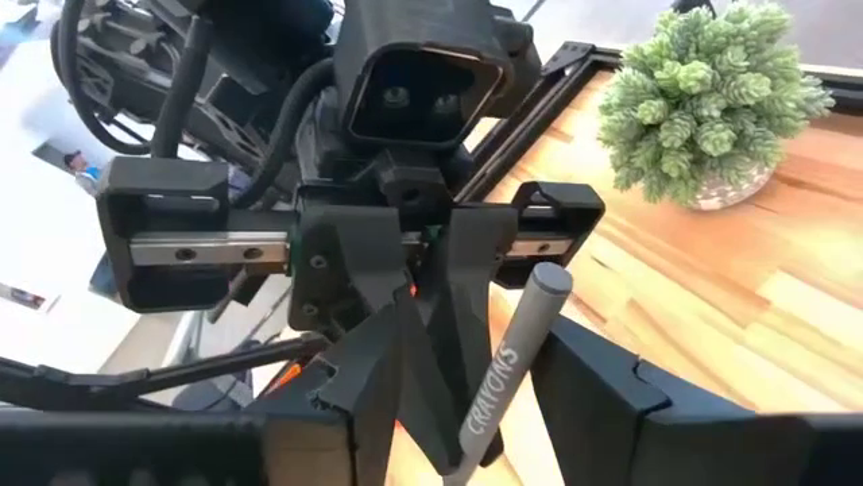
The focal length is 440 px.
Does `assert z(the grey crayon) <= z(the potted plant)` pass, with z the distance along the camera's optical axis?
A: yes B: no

A

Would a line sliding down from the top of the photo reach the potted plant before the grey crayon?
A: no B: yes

B

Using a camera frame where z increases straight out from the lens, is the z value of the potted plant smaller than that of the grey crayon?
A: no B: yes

A

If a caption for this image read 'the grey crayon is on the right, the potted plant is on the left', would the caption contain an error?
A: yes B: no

A

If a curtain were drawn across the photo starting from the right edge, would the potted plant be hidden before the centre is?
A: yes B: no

A

